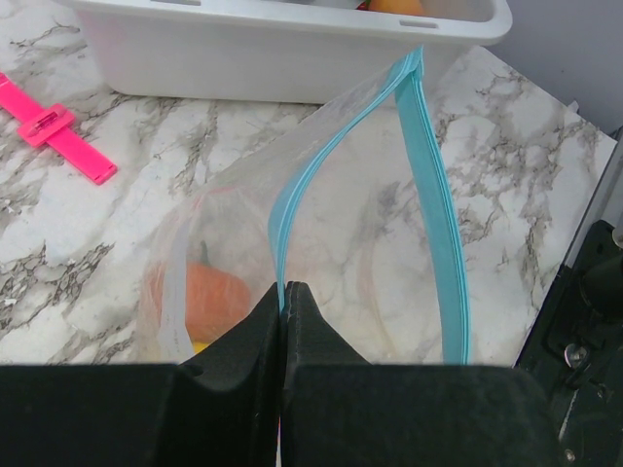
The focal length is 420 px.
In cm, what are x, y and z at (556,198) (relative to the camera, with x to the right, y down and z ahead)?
(30.6, -4.3, 52.7)

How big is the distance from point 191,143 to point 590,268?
463 mm

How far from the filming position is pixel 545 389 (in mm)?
420

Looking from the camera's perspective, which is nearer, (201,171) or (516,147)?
(201,171)

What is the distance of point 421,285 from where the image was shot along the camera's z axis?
437mm

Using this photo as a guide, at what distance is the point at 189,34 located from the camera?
360 mm

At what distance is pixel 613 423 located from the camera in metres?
0.416

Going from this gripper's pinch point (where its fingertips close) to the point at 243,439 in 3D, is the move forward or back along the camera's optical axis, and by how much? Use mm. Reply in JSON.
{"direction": "back", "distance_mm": 93}

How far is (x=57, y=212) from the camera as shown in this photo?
1.258 ft

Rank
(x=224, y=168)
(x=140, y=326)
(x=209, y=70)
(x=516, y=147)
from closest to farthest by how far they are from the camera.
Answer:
(x=140, y=326) < (x=209, y=70) < (x=224, y=168) < (x=516, y=147)

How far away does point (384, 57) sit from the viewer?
0.418 metres

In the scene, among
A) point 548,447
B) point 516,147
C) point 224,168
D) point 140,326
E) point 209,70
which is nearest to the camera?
point 548,447

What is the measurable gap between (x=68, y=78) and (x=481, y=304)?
49.7cm

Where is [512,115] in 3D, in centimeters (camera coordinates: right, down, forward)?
(27.1, -16.0, 57.2)

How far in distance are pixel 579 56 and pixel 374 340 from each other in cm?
51.2

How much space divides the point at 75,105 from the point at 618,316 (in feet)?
1.994

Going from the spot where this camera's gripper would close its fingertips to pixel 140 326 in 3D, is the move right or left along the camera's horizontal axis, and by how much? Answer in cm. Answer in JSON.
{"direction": "left", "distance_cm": 13.8}

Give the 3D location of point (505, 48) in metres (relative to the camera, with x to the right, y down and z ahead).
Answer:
(0.296, -0.283, 0.645)

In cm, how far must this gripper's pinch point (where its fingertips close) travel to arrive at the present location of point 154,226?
28.8

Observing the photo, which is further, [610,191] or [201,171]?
[610,191]

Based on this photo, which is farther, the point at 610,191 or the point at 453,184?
the point at 610,191

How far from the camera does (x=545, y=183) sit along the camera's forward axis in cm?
53.4

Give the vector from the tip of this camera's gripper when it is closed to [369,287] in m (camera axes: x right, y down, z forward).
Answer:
(0.066, 0.034, 0.274)

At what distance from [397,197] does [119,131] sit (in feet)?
0.997

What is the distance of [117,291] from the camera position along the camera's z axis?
14.46 inches

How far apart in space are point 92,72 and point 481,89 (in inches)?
19.11

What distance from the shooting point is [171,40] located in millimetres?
367
